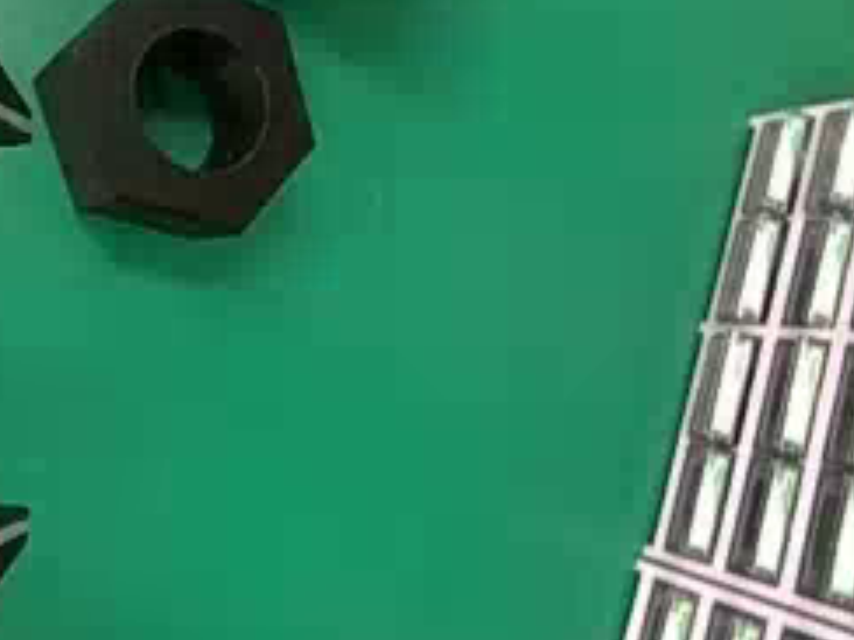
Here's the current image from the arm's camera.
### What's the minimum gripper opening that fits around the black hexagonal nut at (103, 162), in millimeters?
101 millimeters.

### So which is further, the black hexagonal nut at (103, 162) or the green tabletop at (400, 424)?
The green tabletop.

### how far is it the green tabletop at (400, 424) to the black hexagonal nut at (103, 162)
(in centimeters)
20.2 centimeters.

